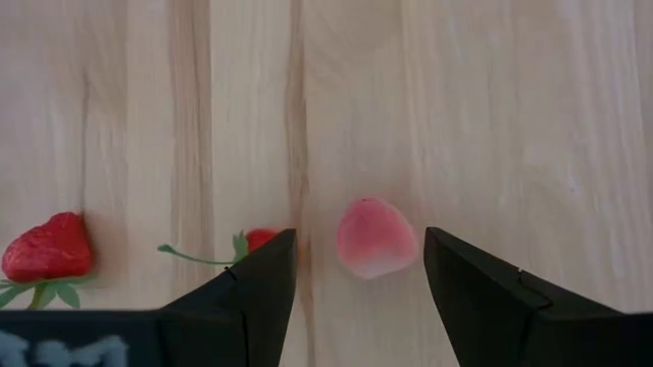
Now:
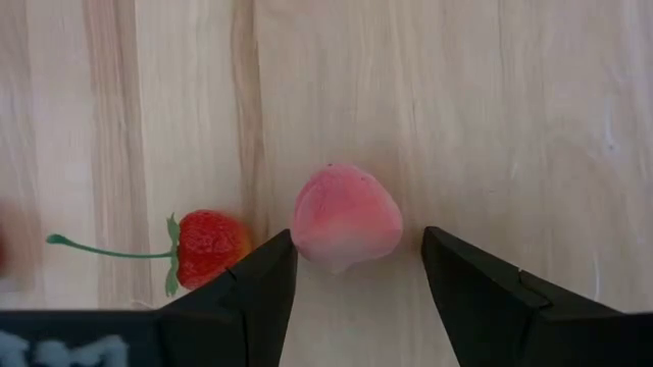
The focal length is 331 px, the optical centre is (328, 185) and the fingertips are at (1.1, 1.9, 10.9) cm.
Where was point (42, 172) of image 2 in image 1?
[131, 195]
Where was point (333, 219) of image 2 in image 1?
[367, 243]
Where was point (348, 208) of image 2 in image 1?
[379, 234]
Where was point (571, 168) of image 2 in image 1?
[543, 205]
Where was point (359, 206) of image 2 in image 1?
[387, 233]
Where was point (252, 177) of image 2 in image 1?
[298, 205]
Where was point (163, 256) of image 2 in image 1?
[227, 263]
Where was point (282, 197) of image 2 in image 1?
[321, 221]
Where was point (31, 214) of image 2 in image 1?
[120, 227]
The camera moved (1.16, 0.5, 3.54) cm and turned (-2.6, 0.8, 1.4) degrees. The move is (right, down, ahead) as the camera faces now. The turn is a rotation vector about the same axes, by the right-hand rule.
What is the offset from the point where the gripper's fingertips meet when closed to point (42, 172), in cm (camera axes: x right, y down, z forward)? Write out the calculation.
Match in image 1: (131, 195)
Lens distortion: small
Without the rotation = (131, 195) rotated by (2.6, -0.8, -1.4) degrees = (125, 185)
Shift in x = 125 - 42 = 83 px
Pixels from centre = 125 - 328 = -203 px
Depth = (focal length * move right - pixels from centre * move ahead) / shift = (331 * 1.16 - (-203) * 3.54) / 83 = (383.96 - (-718.62)) / 83 = 1102.58 / 83 = 13.3 cm
Right of the camera ≈ -11.7 cm
Down from the camera ≈ -0.5 cm
Offset = (right, down, depth) - fingertips = (-11.7, -0.5, 13.3) - (1.1, 1.9, 10.9) = (-12.8, -2.4, 2.4) cm
Would closing now pinch that exact spot? no
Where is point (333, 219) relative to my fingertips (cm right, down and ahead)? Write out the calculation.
Match in image 1: (367, 243)
Lens distortion: small
Without the rotation = (367, 243) rotated by (2.6, -0.8, -1.4) degrees = (363, 227)
Shift in x = 363 - 333 = 30 px
Pixels from centre = 363 - 328 = 35 px
Depth = (focal length * move right - pixels from centre * move ahead) / shift = (331 * 1.16 - 35 * 3.54) / 30 = (383.96 - 123.9) / 30 = 260.06 / 30 = 8.7 cm
Right of the camera = (x - centre x) * depth / focal length = (333 - 328) * 8.7 / 331 = 0.1 cm
Down from the camera = (y - centre y) * depth / focal length = (219 - 185) * 8.7 / 331 = 0.9 cm
Offset = (right, down, depth) - fingertips = (0.1, 0.9, 8.7) - (1.1, 1.9, 10.9) = (-1.0, -1.0, -2.2) cm
Would closing now pinch that exact spot? maybe
